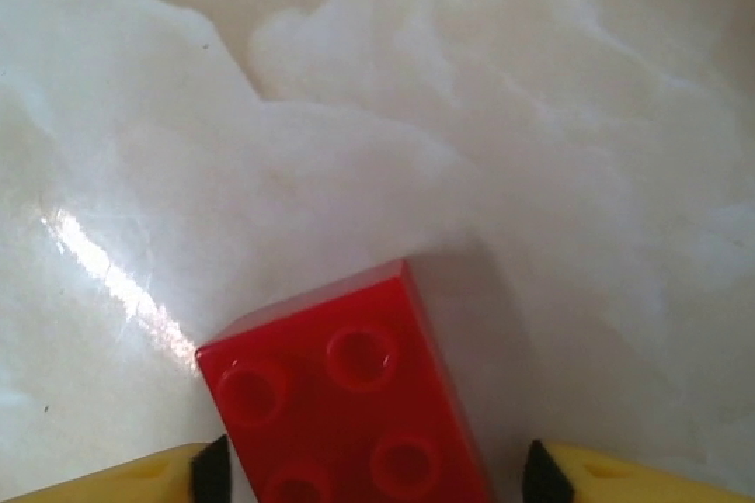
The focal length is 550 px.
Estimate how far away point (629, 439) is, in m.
0.093
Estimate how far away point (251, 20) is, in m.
0.089
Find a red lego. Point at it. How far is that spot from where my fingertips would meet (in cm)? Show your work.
Where the fingertips would meet: pixel (377, 470), depth ≈ 9.3 cm
Red lego: pixel (343, 420), depth ≈ 7.7 cm
Ahead = object depth - fingertip depth = 7.7 - 9.3 = -1.6 cm
Right of the fingertips ≈ -0.5 cm
Down from the fingertips ≈ -1.3 cm
Straight-line distance = sqrt(ahead^2 + right^2 + down^2) = sqrt((-1.6)^2 + (-0.5)^2 + (-1.3)^2) = 2.1 cm
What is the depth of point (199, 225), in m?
0.095
